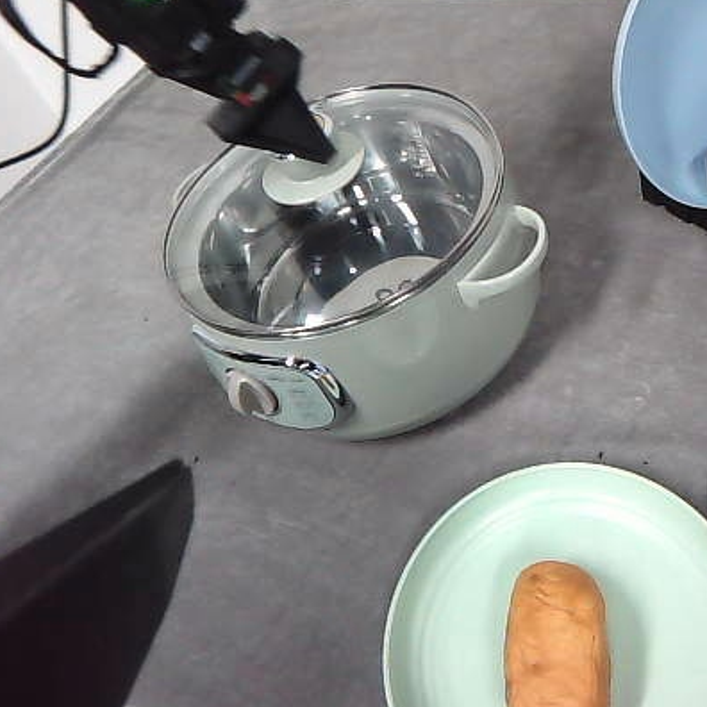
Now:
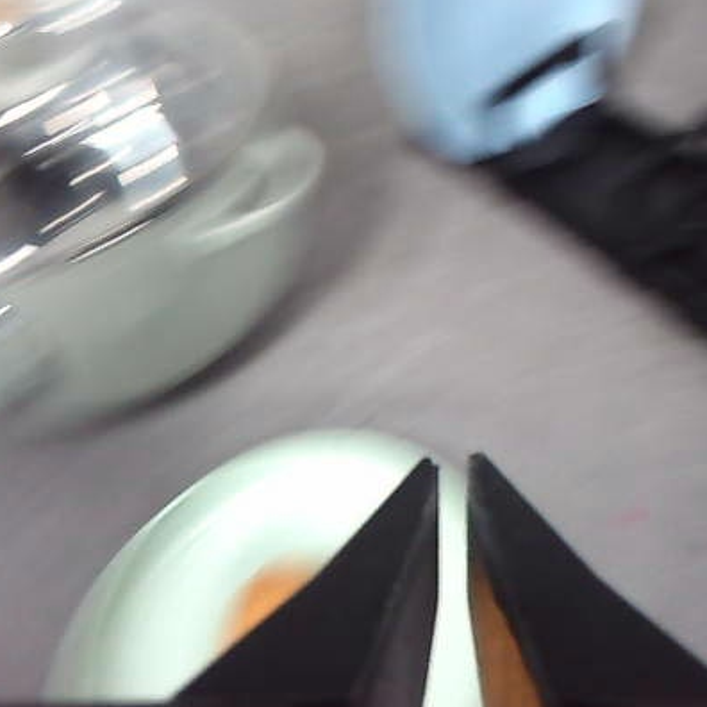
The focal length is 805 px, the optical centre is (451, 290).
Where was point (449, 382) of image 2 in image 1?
[679, 419]
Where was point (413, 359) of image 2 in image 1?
[645, 397]
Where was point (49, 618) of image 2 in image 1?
[353, 601]
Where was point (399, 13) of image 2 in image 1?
[625, 91]
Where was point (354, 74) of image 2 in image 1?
[583, 138]
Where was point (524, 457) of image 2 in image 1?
out of view
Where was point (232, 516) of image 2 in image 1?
[493, 528]
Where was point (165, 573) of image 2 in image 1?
[441, 571]
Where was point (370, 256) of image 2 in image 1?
[603, 303]
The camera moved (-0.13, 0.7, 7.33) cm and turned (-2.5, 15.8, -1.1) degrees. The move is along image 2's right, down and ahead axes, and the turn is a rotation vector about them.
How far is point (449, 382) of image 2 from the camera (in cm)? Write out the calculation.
Match in image 1: (679, 419)
Lens distortion: small
With the camera's turn undone = (679, 419) rotated by (2.5, -15.8, 1.1) degrees = (448, 381)
Disparity in x = 448 − 449 = -1 px, too small to triangulate
Estimated depth ≈ 47.3 cm
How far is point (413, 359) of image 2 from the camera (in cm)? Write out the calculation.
Match in image 1: (645, 397)
Lens distortion: small
With the camera's turn undone = (645, 397) rotated by (2.5, -15.8, 1.1) degrees = (417, 360)
Disparity in x = 417 − 413 = 4 px, too small to triangulate
Estimated depth ≈ 48.4 cm
